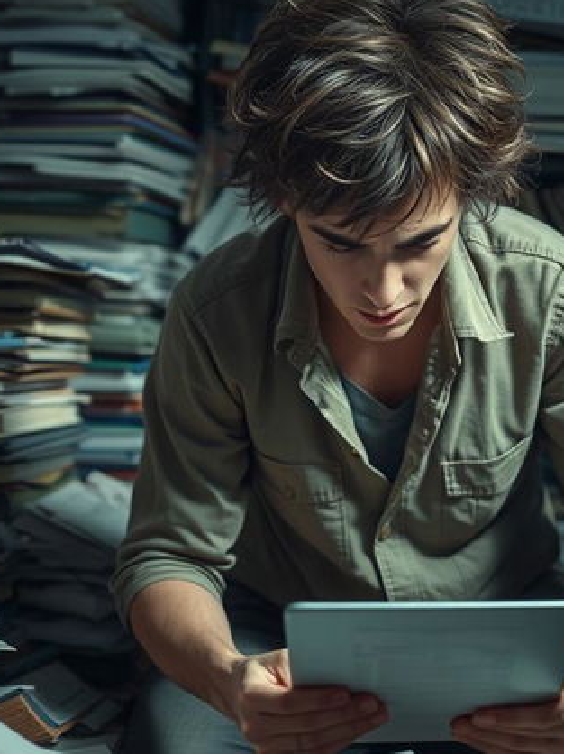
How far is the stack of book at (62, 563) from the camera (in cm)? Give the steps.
Opposite edges: (94, 471), (94, 655)
True size ~ 31.2 cm
Size in the image = 655 - 471 = 184 px
Focal length ~ 1090 px
Depth = focal length * true size / size in the image = 1090 * 31.2 / 184 = 184.8 cm
